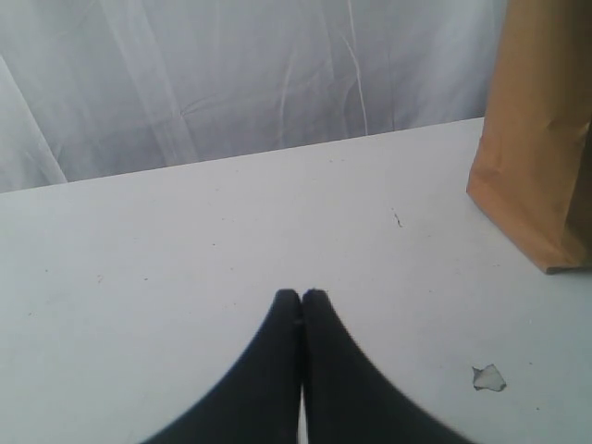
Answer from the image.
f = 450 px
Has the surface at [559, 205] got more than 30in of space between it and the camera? no
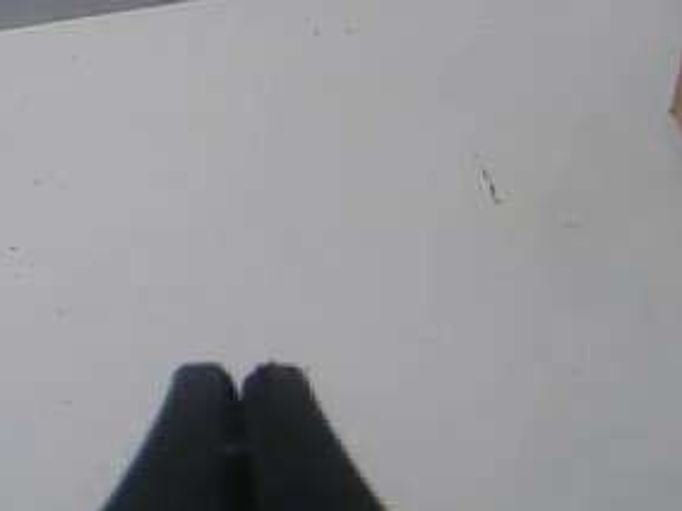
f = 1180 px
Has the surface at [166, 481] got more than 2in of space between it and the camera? yes
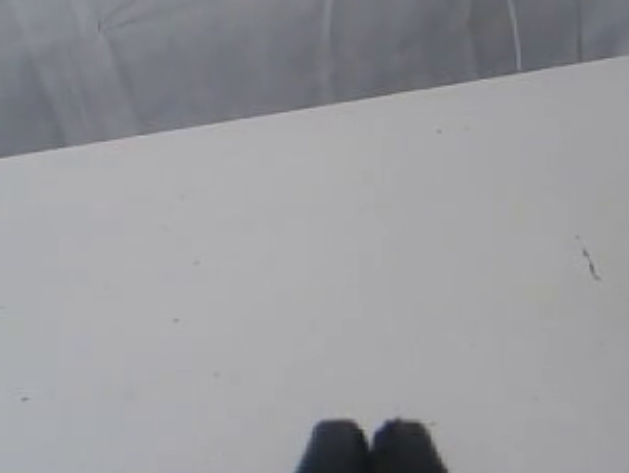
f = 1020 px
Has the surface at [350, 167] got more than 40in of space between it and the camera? no
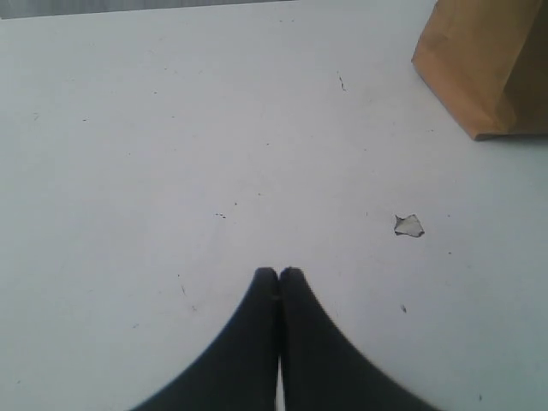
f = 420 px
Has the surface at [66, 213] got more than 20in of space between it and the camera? no
